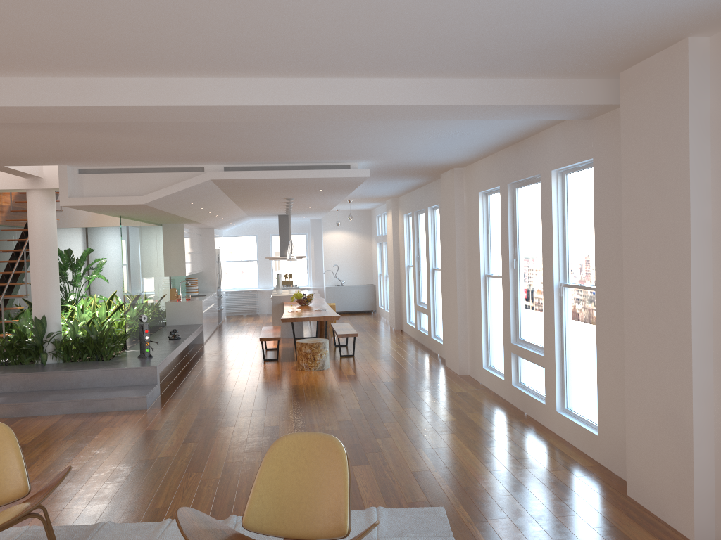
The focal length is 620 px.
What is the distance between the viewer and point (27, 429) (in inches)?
245

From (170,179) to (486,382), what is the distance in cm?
438

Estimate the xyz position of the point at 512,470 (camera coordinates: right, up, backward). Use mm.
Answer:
(1143, -1508, -4683)

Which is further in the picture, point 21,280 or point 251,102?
point 21,280

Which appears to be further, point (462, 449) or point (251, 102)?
point (462, 449)

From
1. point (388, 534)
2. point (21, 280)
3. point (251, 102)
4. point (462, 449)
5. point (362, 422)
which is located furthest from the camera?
point (21, 280)

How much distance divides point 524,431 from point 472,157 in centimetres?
313

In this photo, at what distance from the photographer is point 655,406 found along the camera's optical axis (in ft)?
12.5

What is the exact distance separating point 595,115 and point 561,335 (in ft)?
6.37

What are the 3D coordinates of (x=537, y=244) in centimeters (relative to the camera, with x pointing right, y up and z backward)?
(170, 25, -600)

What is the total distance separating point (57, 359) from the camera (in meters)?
7.99

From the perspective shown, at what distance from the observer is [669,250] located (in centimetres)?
362

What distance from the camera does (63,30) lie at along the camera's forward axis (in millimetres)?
3005

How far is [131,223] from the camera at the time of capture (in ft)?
30.5

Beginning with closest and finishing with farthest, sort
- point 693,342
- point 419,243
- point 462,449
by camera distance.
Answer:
point 693,342 → point 462,449 → point 419,243

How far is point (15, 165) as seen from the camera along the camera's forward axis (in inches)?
264

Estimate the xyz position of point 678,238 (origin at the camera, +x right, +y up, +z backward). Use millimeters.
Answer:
(1800, 177, -3535)

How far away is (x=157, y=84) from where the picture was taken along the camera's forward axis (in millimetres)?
3865

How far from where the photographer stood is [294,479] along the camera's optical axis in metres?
3.20

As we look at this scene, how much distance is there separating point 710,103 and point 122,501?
446 centimetres

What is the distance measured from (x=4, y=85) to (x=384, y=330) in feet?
32.1

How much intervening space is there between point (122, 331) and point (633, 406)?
6977mm
